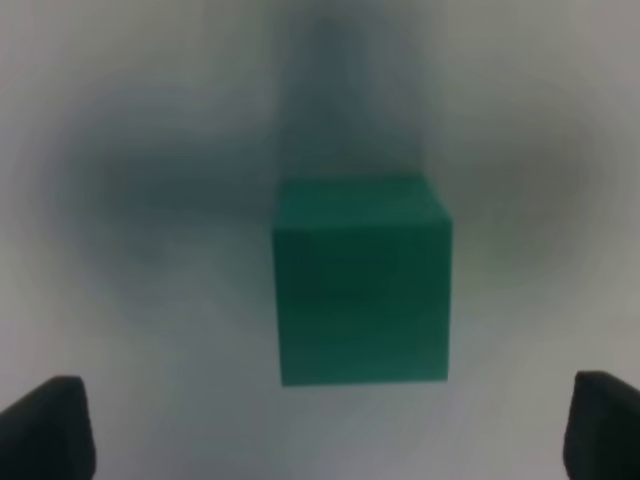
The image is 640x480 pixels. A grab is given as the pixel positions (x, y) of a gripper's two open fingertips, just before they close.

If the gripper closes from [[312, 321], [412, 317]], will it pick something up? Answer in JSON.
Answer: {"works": false, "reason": "too_narrow"}

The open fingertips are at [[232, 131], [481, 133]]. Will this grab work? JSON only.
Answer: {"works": false, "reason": "slips"}

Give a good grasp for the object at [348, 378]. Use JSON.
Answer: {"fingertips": [[243, 266], [475, 266]]}

